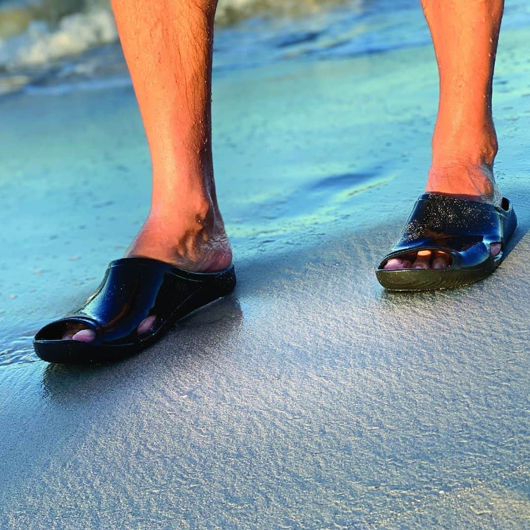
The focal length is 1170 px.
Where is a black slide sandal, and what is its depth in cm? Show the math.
Pixel: (130, 310)
Opposite edges: (37, 353), (232, 265)
Size in pixels = √((232 - 37)² + (353 - 265)²) = 214 px
Real size ≈ 25.0 cm
Distance from the camera = focal length · real size / size in pixels = 1170 · 25.0 / 214 = 136.7 cm
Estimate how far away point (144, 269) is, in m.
1.384
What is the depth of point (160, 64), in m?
1.424
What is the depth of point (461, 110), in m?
1.412
